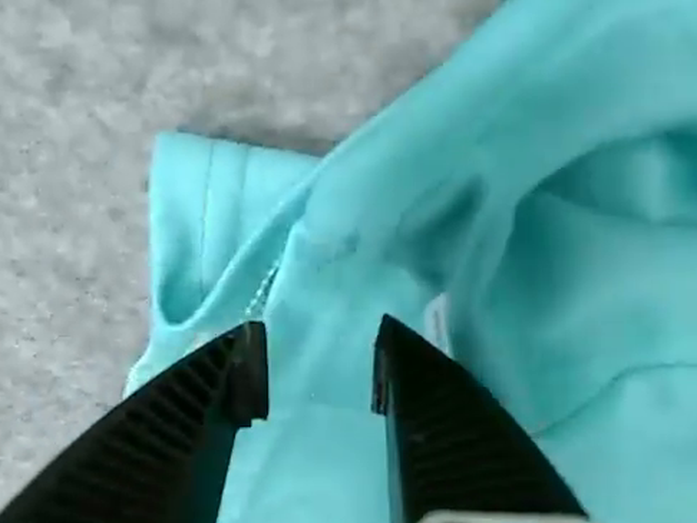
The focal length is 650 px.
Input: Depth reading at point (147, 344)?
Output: 7.0 in.
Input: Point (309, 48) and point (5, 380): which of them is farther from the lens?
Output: Point (5, 380).
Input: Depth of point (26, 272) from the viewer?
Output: 6.5 in.
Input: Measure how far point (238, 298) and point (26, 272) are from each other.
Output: 2.4 in.
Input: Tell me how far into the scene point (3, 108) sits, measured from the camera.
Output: 5.4 in.
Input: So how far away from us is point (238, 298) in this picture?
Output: 6.0 in.
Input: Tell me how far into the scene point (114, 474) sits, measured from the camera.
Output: 3.5 in.
